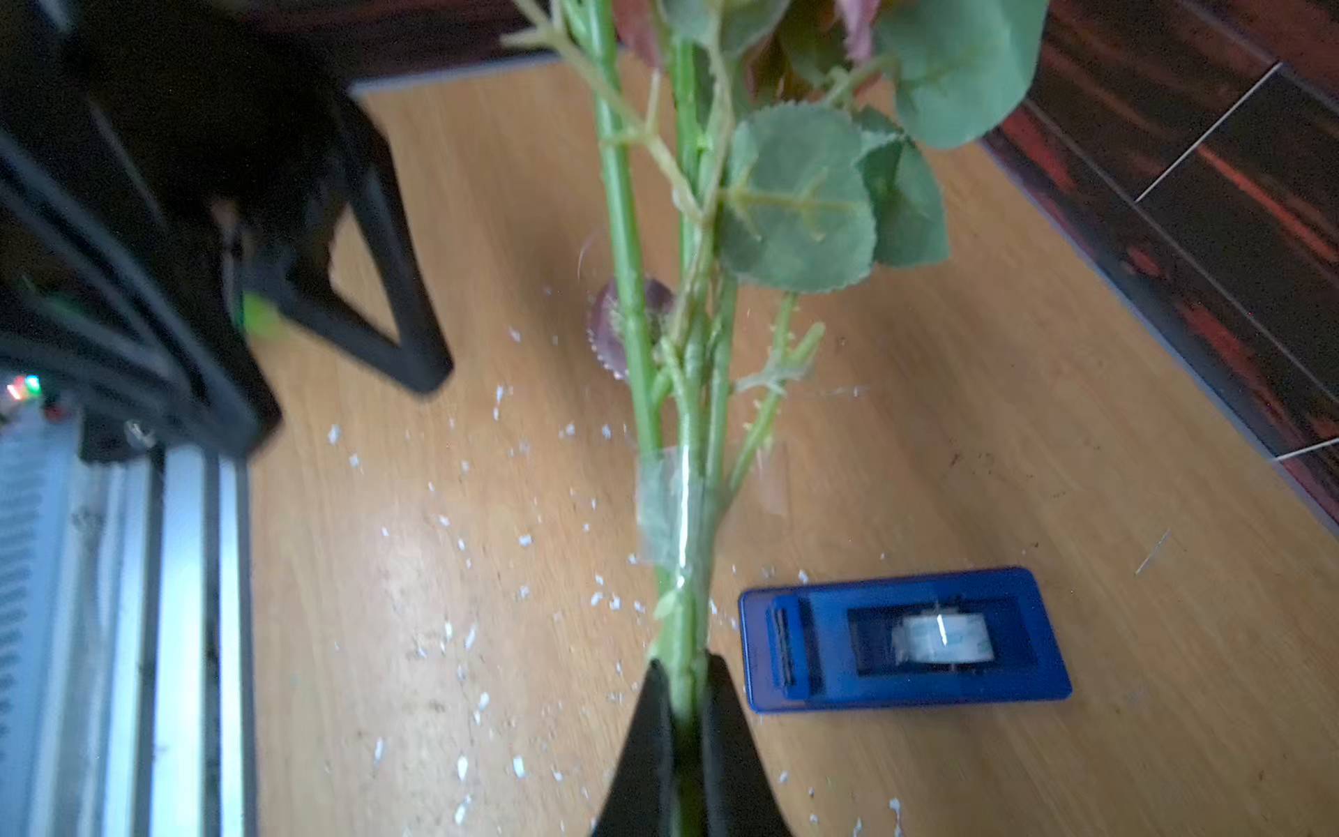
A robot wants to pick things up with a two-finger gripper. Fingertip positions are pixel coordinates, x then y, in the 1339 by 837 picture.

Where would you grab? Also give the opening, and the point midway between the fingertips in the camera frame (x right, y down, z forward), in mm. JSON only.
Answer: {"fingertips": [[879, 558], [913, 731]], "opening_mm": 77, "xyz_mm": [116, 110, 247]}

